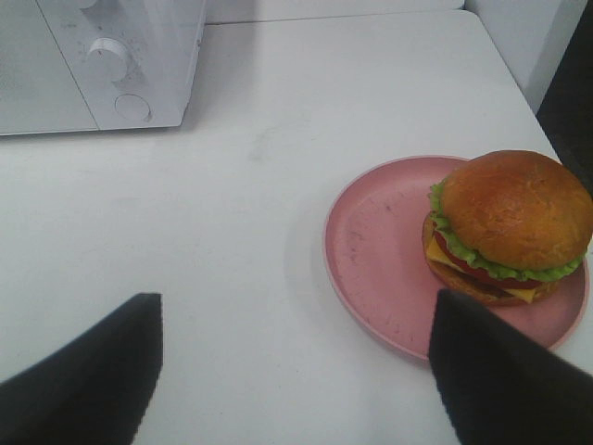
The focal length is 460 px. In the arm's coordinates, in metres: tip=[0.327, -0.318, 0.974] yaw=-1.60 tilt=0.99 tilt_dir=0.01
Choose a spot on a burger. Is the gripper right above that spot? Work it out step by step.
Burger: at (510, 227)
Going straight down, the gripper lands: below the picture
Offset right in the picture: about 0.136 m
Offset up in the picture: about 0.121 m
Picture right, in the arm's axes = (cos(yaw), sin(yaw)) = (cos(-1.60), sin(-1.60)) = (-0.029, -1.000)
Picture up, in the arm's axes = (-sin(yaw), cos(yaw)) = (1.000, -0.029)
Move = offset right * picture right + offset up * picture up = 0.136 * (-0.029, -1.000) + 0.121 * (1.000, -0.029) = (0.117, -0.140) m
Target = tip + move = (0.327, -0.318) + (0.117, -0.140) = (0.444, -0.458) m
Length of the move = sqrt(0.117^2 + (-0.140)^2) = 0.182 m
Lined up (within 0.02 m)? 0.182 >= 0.02, so no
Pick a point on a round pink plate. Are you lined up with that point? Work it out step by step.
Round pink plate: at (380, 269)
Going straight down, the gripper lands: below the picture
Offset right in the picture: about 0.066 m
Offset up in the picture: about 0.145 m
Picture right, in the arm's axes = (cos(yaw), sin(yaw)) = (cos(-1.60), sin(-1.60)) = (-0.029, -1.000)
Picture up, in the arm's axes = (-sin(yaw), cos(yaw)) = (1.000, -0.029)
Move = offset right * picture right + offset up * picture up = 0.066 * (-0.029, -1.000) + 0.145 * (1.000, -0.029) = (0.143, -0.070) m
Target = tip + move = (0.327, -0.318) + (0.143, -0.070) = (0.470, -0.388) m
Length of the move = sqrt(0.143^2 + (-0.070)^2) = 0.159 m
Lined up (within 0.02 m)? 0.159 >= 0.02, so no
